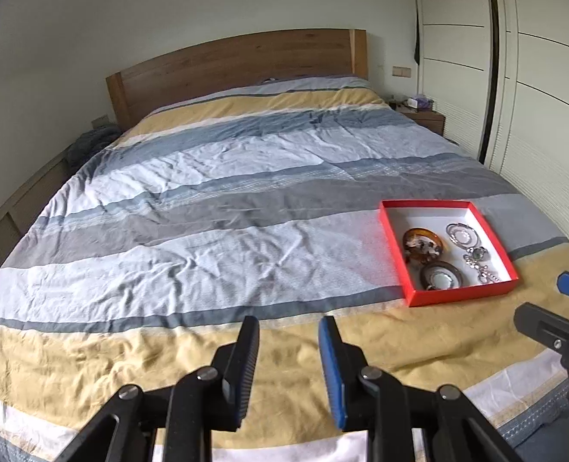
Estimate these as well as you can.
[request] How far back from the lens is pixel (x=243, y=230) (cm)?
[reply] 49.1 cm.
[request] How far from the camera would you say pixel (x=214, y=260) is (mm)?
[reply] 438 mm.
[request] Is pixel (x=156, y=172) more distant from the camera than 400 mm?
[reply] Yes.
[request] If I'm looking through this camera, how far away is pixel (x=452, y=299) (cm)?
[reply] 31.5 cm.
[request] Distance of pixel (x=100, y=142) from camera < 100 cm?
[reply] No.
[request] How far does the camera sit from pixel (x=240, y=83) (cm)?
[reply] 159.3 cm.
